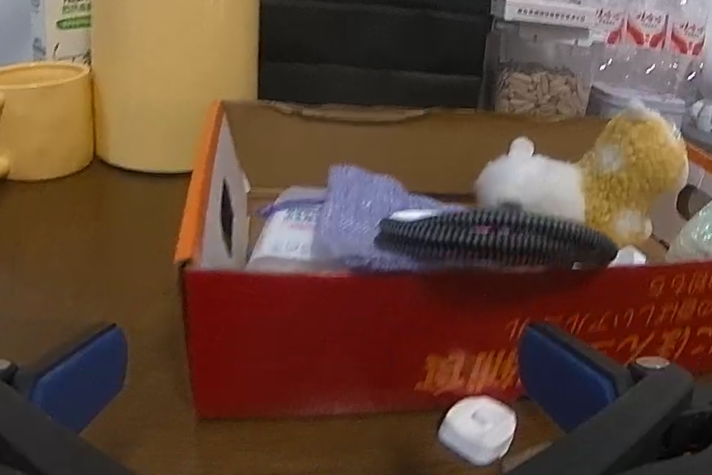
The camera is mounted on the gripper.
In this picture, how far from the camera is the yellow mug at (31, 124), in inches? 16.8
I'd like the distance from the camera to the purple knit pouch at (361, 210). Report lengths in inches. 11.8
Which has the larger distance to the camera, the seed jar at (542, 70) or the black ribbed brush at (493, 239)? seed jar
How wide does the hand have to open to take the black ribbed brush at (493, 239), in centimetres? 1.9
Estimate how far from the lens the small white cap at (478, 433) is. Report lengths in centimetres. 21.4
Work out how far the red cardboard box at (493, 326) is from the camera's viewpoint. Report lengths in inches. 8.6
